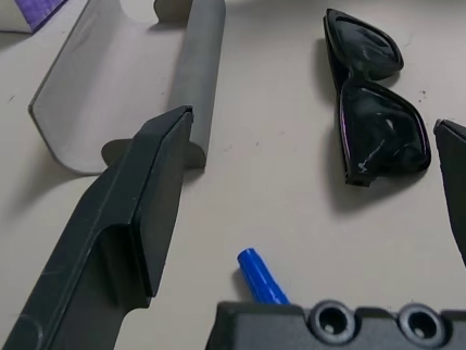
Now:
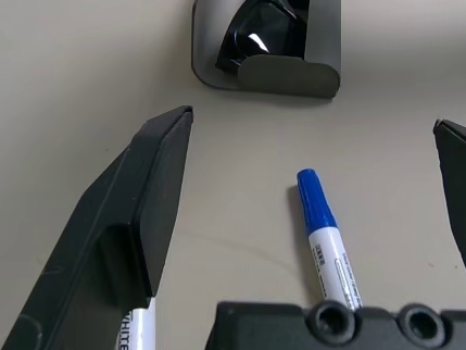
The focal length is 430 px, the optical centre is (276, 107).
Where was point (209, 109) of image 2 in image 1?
hidden
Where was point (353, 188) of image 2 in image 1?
[296, 251]
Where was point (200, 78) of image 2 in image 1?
hidden
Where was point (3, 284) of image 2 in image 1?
out of view
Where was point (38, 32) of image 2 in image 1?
out of view
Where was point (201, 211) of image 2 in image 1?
[148, 331]
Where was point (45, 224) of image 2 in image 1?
out of view
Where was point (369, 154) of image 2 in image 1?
[303, 208]
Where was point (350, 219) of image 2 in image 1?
[301, 285]
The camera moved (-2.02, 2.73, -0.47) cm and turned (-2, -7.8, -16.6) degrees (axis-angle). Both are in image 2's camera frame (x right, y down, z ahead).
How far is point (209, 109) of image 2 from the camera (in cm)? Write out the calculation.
Same point in image 1: hidden, so can't triangulate
Estimated depth ≈ 25.3 cm
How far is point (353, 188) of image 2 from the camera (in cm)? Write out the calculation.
Same point in image 1: (296, 251)
Lens distortion: small
Corrected for the turn = (296, 251) rotated by (2, 7.8, 16.6) degrees = (314, 244)
Disparity in y = 244 - 188 = 56 px
Pixels from centre = 244 - 107 = 137 px
Depth = (focal length × move down - pixels from centre × move ahead) / disparity = (430 × 2.73 - 137 × (-0.47)) / 56 = (1173.9 - (-64.39)) / 56 = 1238.29 / 56 = 22.1 cm
